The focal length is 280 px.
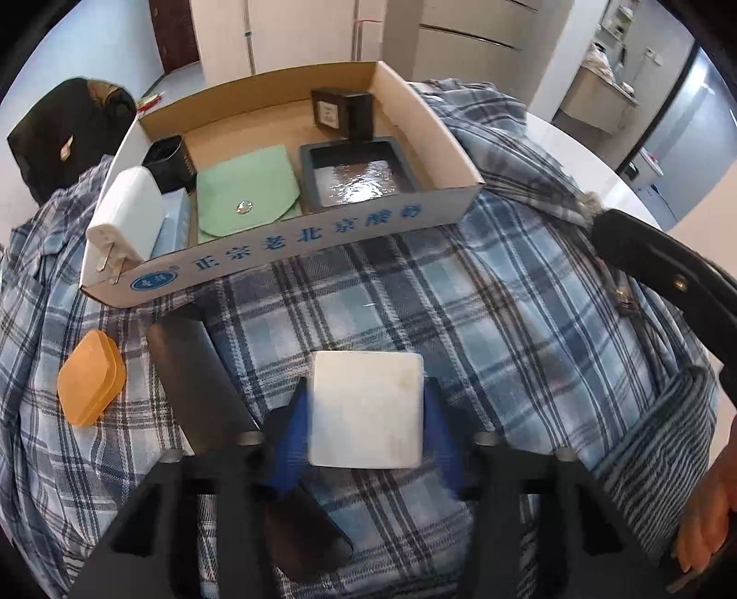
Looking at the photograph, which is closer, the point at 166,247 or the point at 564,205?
the point at 166,247

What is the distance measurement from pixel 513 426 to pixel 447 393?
43 mm

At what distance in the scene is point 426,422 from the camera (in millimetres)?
101

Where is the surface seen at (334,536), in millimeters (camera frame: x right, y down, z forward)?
(-15, 98, 94)

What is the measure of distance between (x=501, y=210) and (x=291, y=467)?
0.670 feet

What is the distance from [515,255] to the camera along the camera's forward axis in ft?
0.560

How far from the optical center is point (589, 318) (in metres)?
0.159

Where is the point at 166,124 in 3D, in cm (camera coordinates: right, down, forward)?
(-18.9, -17.4, 16.9)

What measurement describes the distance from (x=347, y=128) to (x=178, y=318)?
0.521 feet

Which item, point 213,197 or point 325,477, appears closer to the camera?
point 325,477

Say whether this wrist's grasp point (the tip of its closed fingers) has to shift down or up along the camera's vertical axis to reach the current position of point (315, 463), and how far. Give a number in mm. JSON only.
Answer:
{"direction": "down", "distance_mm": 26}

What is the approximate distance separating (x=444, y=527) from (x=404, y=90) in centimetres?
29.1

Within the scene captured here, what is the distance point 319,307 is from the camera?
5.79 inches

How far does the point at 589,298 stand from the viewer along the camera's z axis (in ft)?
0.542

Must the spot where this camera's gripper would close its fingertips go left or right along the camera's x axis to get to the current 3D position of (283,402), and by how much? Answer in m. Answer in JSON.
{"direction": "left", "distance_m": 0.040}

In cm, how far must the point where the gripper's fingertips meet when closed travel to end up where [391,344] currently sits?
2.4

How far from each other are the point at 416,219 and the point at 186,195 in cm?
15.3

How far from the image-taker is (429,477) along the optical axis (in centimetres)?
11.5

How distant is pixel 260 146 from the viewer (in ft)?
0.606

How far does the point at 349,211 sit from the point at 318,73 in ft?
0.601

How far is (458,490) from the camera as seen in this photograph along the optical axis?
6.3cm

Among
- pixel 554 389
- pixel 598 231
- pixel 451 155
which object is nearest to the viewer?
pixel 598 231

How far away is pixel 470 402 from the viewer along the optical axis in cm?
13.2

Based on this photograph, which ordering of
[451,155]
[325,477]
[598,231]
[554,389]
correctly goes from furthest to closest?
[451,155]
[554,389]
[325,477]
[598,231]

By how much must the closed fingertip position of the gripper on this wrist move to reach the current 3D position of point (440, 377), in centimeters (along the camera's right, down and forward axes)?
(3.7, -0.2, 0.6)

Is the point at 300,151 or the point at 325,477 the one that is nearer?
the point at 325,477

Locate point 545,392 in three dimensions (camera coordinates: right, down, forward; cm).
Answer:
(10.3, 4.7, 13.7)
